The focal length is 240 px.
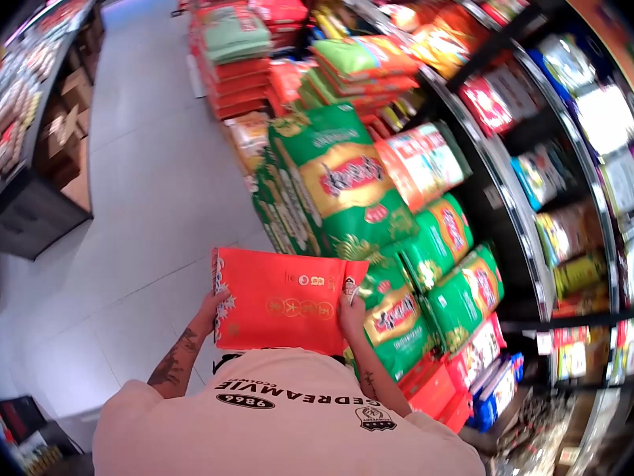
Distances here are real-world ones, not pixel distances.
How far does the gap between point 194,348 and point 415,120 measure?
145.1 centimetres

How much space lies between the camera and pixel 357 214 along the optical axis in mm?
802

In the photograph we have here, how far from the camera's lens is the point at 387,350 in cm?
104.1

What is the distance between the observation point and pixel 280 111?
1.411 metres

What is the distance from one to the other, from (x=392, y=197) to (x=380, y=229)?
5.06 inches

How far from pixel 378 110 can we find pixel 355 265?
110.9 cm

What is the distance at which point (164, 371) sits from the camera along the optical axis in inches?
13.95

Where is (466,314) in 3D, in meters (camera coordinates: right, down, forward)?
(0.750, 0.381, 1.014)

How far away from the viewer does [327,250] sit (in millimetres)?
842

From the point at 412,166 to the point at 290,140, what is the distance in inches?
22.94

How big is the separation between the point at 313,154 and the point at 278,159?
18.5 centimetres

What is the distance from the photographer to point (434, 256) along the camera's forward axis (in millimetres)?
1151

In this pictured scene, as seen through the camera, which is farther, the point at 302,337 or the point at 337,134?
the point at 337,134

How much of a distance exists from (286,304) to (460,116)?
1071 mm

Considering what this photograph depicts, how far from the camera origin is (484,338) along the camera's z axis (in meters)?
1.035

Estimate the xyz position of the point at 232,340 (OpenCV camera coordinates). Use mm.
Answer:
(-201, 242, 520)

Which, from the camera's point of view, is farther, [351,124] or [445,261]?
[445,261]

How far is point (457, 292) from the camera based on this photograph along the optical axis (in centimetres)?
103.4

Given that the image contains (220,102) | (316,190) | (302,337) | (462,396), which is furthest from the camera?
(220,102)

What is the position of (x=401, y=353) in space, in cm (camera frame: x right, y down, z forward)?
(40.8, 55.5, 103.1)

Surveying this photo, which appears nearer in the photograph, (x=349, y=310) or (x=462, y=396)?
(x=349, y=310)

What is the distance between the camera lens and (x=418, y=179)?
40.72 inches

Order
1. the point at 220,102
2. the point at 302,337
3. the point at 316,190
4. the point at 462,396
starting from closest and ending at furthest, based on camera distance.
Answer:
1. the point at 302,337
2. the point at 316,190
3. the point at 462,396
4. the point at 220,102
